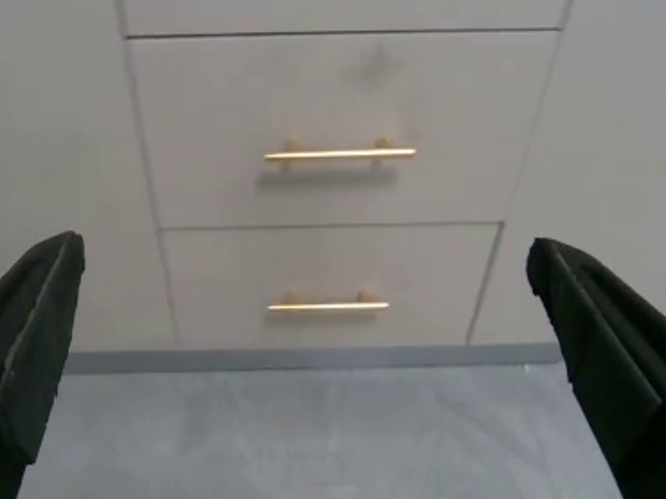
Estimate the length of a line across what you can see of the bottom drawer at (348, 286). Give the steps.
Physical size ≈ 36.8 cm
Edge pixels: (172, 289), (480, 284)
Size in pixels = sqrt((480 - 172)^2 + (289 - 284)^2) = 308 px
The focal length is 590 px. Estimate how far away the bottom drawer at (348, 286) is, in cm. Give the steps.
Depth = focal length * physical size / size in pixels = 590 * 36.8 / 308 = 70.5 cm
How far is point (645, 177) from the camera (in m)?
0.591
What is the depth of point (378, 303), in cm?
73.3
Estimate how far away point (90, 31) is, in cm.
48.9
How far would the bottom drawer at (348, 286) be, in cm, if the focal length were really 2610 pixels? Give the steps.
Depth = focal length * physical size / size in pixels = 2610 * 36.8 / 308 = 311.8 cm
